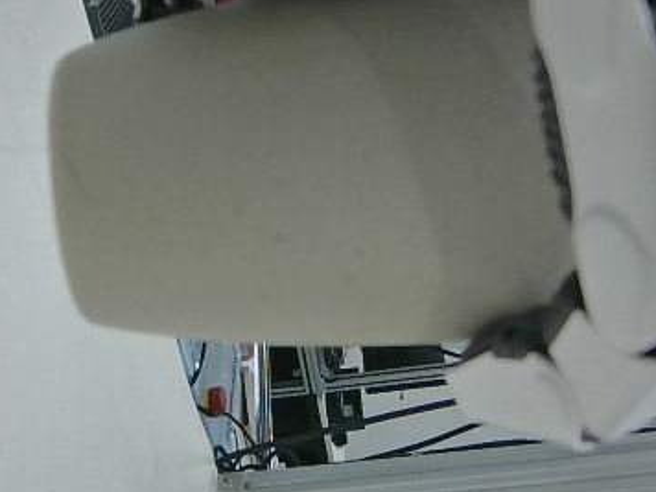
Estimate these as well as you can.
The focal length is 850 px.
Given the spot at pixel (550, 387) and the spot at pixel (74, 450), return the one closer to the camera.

spot at pixel (550, 387)

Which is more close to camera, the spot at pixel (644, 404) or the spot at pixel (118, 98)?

spot at pixel (644, 404)

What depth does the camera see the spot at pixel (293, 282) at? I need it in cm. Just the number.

11.8

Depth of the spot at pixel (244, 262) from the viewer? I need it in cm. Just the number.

11.8

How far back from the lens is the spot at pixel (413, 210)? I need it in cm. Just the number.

11.1

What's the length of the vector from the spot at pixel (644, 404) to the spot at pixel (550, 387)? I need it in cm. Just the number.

1.3

